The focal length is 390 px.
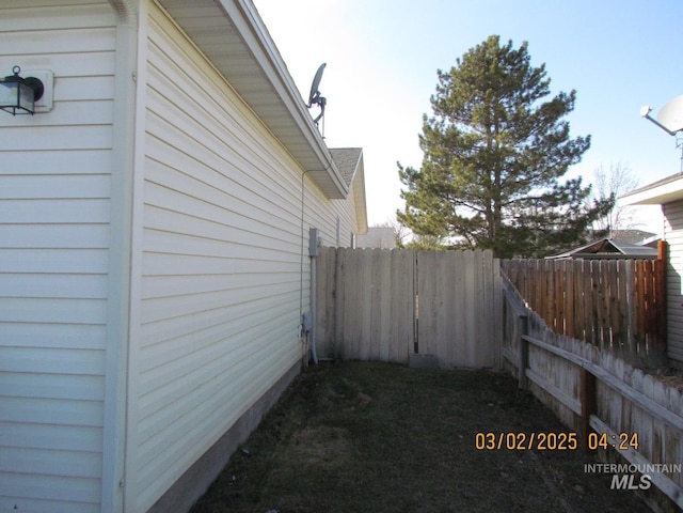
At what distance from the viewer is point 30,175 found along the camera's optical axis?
1.95m

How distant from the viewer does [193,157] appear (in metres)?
2.59

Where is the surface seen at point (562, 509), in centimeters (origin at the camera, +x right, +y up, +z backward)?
(145, -166, -259)

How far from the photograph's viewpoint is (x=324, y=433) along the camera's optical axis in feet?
12.4

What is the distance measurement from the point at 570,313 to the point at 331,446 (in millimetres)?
4593

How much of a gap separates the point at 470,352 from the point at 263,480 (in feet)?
13.4

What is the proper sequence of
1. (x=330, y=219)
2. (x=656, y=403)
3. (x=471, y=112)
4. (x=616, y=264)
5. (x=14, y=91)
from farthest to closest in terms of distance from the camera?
(x=471, y=112) → (x=330, y=219) → (x=616, y=264) → (x=656, y=403) → (x=14, y=91)

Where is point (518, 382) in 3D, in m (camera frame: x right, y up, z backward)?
(2.31, -1.64, -5.16)

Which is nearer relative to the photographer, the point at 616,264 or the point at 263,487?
the point at 263,487

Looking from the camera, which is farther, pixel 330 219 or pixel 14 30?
pixel 330 219

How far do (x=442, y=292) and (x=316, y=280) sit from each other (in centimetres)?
206

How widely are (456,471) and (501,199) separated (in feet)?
39.0

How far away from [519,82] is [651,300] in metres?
9.27

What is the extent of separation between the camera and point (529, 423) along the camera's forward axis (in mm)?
3934

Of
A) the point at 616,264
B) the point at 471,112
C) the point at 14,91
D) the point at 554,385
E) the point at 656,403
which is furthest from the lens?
the point at 471,112

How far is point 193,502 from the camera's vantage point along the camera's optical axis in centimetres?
258

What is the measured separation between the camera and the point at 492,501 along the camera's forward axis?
2.70 metres

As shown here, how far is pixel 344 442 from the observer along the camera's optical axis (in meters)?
3.57

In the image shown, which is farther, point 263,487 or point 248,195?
point 248,195

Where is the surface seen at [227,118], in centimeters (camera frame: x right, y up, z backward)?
(-92, 112, -319)

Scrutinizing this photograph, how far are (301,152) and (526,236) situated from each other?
10.8 meters

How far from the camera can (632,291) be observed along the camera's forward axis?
6582 mm

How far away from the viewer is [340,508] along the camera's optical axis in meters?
2.59
